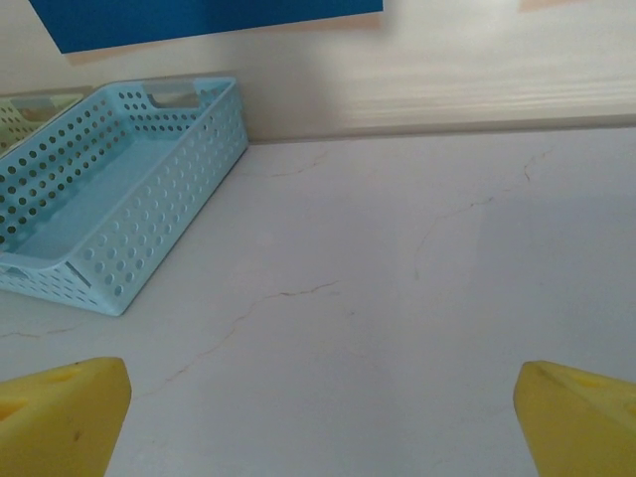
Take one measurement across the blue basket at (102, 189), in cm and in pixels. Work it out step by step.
Physical size: about 28.6 cm
Edge pixels: (19, 292), (178, 80)
Size in the image = sqrt((178 - 19)^2 + (292 - 80)^2) = 265 px
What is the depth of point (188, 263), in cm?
36.8
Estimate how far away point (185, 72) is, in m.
0.49
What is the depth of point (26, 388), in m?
0.07
